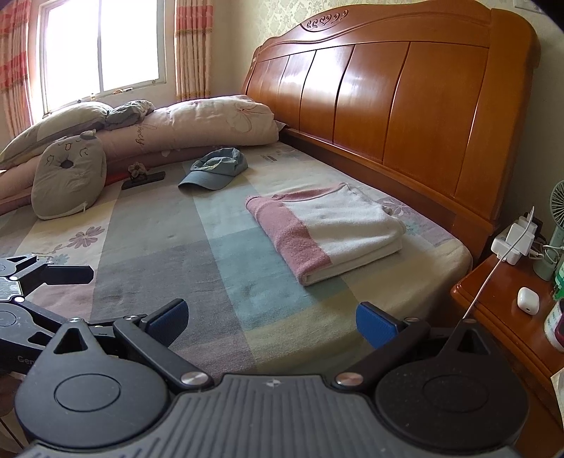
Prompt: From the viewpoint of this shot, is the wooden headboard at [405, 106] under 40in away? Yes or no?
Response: yes

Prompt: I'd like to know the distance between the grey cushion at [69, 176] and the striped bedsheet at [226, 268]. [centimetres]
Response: ~68.3cm

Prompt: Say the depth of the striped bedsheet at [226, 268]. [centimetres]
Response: 44.0cm or so.

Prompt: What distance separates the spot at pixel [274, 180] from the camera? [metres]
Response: The depth is 0.761m.

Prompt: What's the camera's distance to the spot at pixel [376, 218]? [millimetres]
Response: 441mm or so.

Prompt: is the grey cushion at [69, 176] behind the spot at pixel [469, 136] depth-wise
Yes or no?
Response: yes

